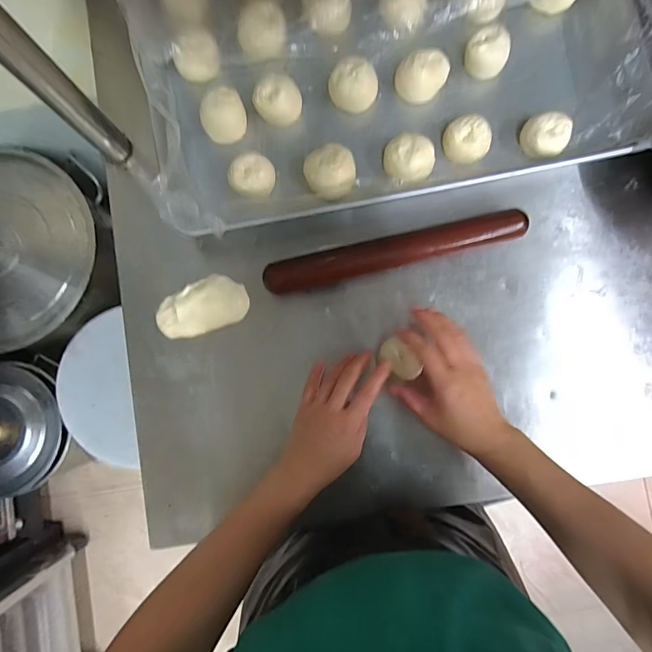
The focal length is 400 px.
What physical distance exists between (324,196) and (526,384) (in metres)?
0.346

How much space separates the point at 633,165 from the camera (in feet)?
1.716

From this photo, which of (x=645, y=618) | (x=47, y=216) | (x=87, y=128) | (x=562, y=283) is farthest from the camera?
(x=47, y=216)

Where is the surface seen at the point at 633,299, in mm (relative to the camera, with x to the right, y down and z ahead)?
(391, -33, 508)

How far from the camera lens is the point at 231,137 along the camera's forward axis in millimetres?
527

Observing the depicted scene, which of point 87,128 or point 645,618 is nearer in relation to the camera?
point 645,618

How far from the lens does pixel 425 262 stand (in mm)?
518

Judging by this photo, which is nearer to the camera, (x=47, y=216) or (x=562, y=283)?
(x=562, y=283)

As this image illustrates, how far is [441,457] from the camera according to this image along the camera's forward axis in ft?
1.628

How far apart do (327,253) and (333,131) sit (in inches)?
6.61

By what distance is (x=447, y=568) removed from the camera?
0.307 metres

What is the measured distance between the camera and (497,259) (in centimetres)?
51.9

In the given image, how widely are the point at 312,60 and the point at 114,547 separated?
149.2 cm

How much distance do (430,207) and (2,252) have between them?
959mm

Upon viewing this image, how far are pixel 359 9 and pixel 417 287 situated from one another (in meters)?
0.366

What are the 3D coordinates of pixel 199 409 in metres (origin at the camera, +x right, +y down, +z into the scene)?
(-0.165, 0.109, 0.521)

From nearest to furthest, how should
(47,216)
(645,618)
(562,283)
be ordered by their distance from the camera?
(645,618)
(562,283)
(47,216)

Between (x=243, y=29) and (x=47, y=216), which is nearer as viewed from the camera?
(x=243, y=29)

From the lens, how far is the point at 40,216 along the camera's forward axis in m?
0.934

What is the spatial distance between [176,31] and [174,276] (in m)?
0.310

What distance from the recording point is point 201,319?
500mm

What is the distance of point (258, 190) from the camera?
501 millimetres

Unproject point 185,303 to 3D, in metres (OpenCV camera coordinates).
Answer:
(-0.172, -0.027, 0.494)
